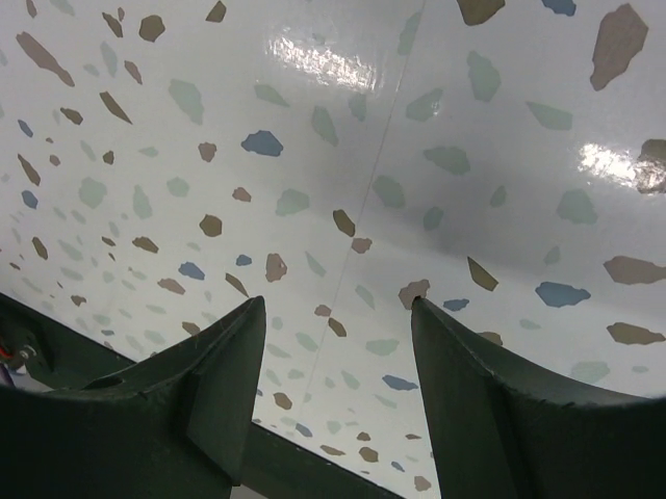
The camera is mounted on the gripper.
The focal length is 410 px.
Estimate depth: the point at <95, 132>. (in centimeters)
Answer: 20.3 centimeters
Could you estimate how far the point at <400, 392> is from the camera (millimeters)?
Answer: 232 millimeters
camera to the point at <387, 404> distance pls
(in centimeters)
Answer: 24.3 centimeters
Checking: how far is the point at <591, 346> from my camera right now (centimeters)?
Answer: 16.9 centimeters
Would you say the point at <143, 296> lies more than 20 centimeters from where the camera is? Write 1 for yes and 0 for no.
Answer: 1
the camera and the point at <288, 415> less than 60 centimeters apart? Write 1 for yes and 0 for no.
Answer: 1
